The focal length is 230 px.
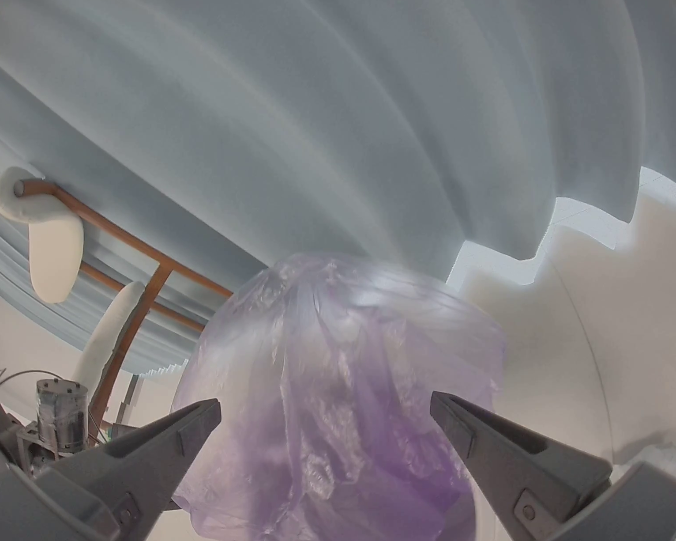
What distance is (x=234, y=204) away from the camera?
31.7 cm

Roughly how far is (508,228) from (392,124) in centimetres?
21.5

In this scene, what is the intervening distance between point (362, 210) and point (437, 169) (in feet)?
0.48

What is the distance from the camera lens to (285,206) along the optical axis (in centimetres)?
35.1

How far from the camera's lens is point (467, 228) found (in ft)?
1.21

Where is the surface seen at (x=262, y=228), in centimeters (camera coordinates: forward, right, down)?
(35.1, -12.0, -6.7)

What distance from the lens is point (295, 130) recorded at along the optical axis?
0.19m

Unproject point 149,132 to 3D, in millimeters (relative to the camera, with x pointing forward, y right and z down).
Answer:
(223, -247, -190)

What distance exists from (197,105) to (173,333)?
2.507ft

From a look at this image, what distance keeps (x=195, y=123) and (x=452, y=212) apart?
1.326 ft

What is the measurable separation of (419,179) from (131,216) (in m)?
0.48

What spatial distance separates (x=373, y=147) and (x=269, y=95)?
12.3 centimetres

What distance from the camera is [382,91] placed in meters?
0.23

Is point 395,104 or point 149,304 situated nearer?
point 395,104

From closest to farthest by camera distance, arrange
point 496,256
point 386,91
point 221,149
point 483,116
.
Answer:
point 483,116, point 386,91, point 221,149, point 496,256

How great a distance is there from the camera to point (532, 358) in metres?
0.26

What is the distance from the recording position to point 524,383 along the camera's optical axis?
24.7 centimetres

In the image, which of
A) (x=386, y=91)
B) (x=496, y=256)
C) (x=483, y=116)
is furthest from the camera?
(x=496, y=256)

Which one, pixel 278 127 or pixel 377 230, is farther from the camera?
pixel 377 230

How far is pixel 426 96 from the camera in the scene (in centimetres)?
20.8

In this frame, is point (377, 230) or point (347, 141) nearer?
point (347, 141)

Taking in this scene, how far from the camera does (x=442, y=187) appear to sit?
0.32 meters

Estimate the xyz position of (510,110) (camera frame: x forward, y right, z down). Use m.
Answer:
(0.155, 0.157, -0.149)
